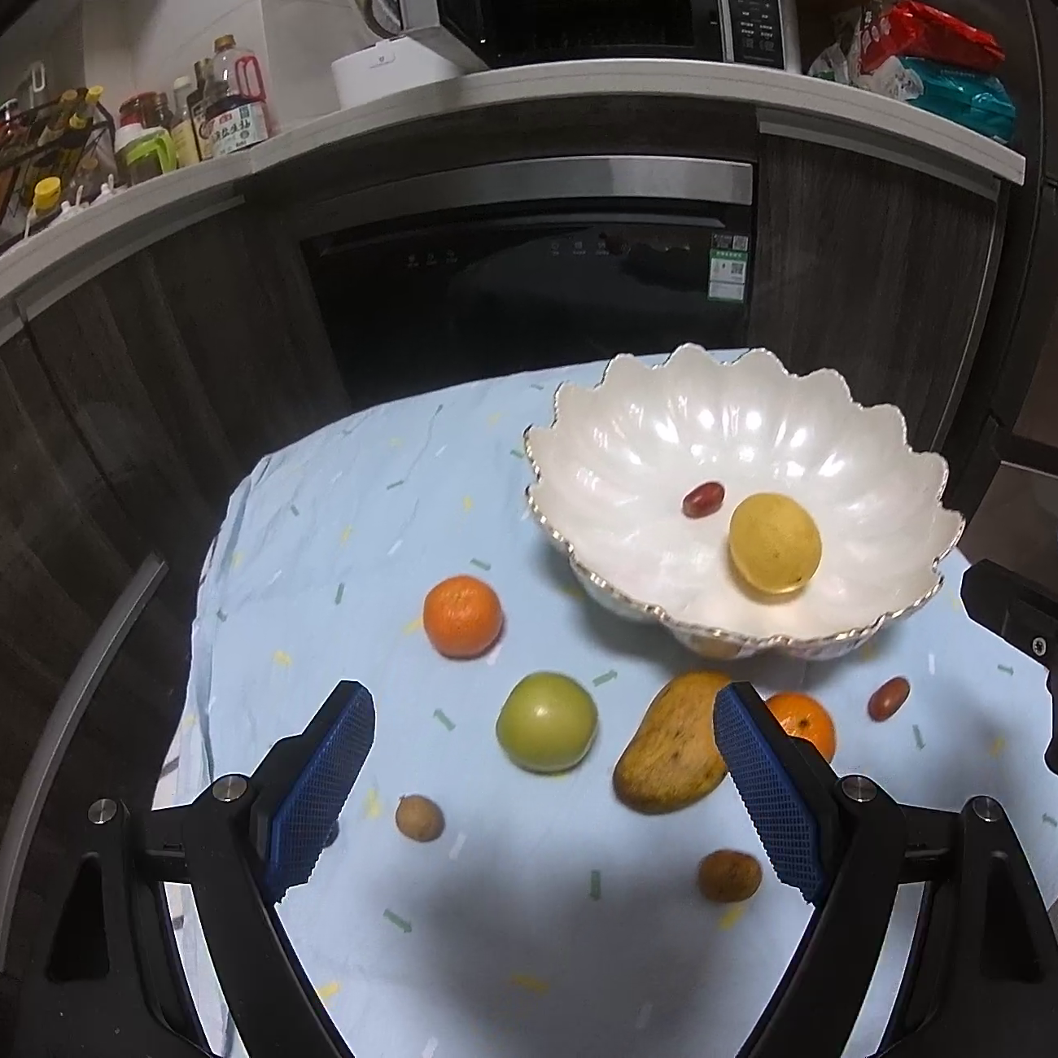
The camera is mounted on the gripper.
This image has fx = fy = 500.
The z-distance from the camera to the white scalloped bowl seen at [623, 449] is 36.4 cm.
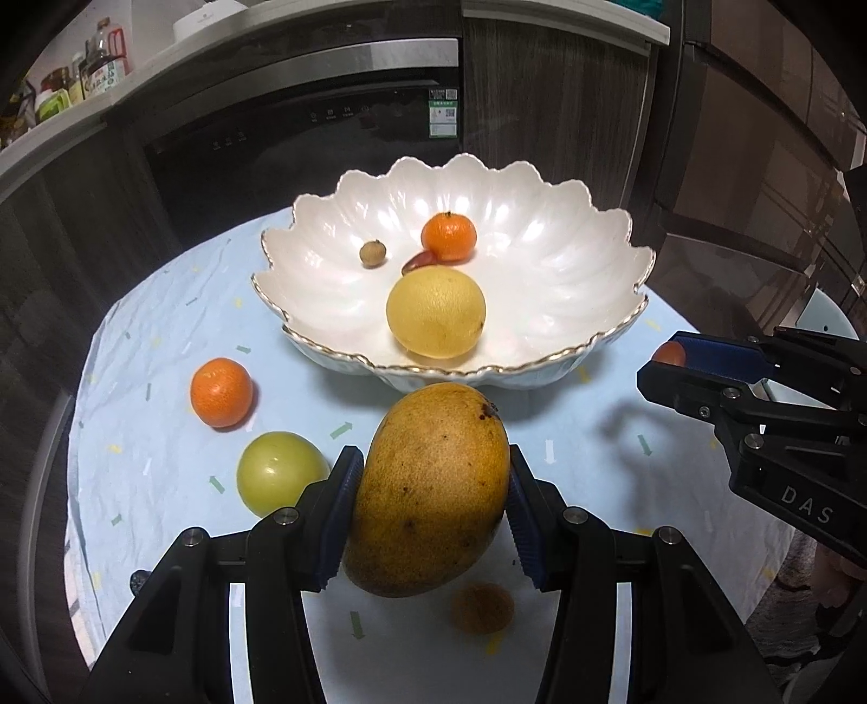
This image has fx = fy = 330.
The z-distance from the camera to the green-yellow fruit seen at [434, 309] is 17.6 cm.
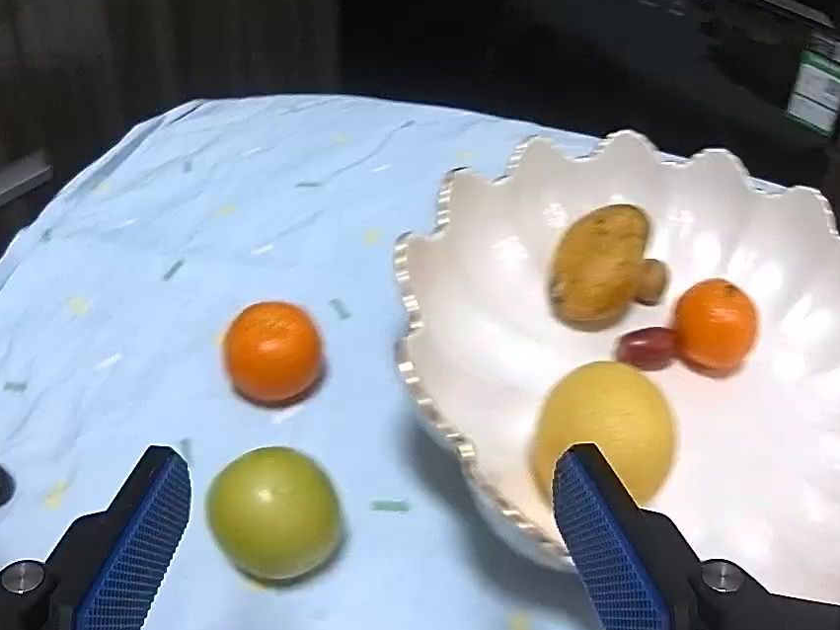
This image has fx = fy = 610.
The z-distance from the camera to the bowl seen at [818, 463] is 22.2 cm.
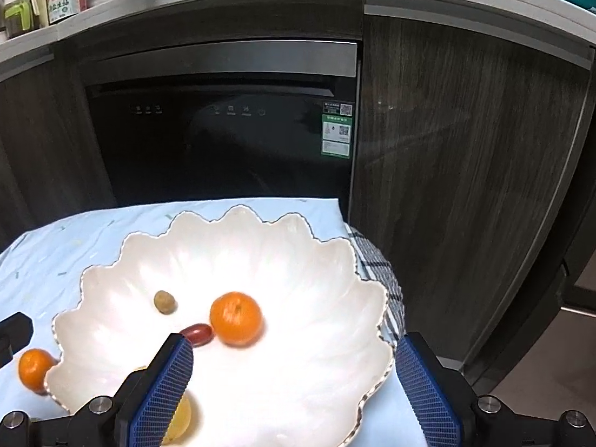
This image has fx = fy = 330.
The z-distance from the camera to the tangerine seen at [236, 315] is 28.1 cm.
